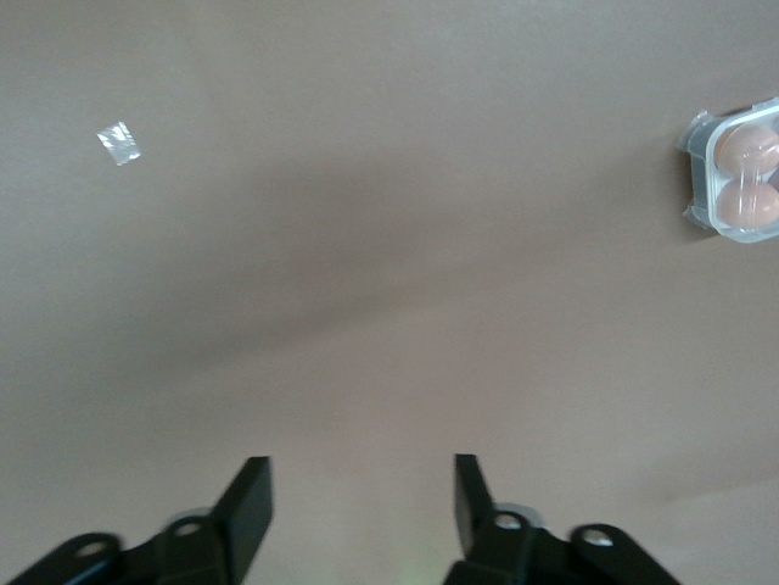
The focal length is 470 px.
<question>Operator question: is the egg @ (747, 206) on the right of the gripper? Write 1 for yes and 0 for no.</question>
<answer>1</answer>
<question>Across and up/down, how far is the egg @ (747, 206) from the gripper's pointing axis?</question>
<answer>30.2 cm to the right, 11.7 cm up</answer>
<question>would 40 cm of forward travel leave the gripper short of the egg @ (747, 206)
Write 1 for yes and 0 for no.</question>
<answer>0</answer>
